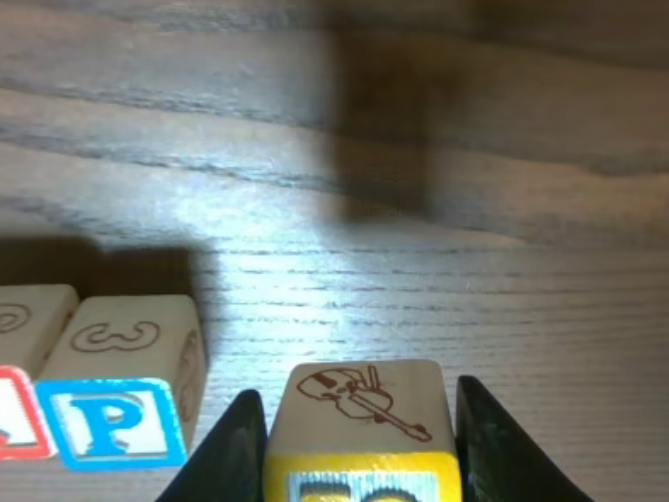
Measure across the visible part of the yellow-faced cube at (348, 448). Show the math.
Real span ≈ 2.8 cm
Opposite edges: (268, 448), (455, 448)
Span in pixels = 455 − 268 = 187 px
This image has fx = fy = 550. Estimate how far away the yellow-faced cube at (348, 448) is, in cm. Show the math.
Depth = focal length × real span / span in pixels = 550 × 2.8 / 187 = 8.2 cm
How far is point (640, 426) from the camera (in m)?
0.18
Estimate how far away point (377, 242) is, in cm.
14.0
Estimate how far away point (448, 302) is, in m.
0.15
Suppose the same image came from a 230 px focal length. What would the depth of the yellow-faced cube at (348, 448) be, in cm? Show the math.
Depth = focal length × real span / span in pixels = 230 × 2.8 / 187 = 3.4 cm
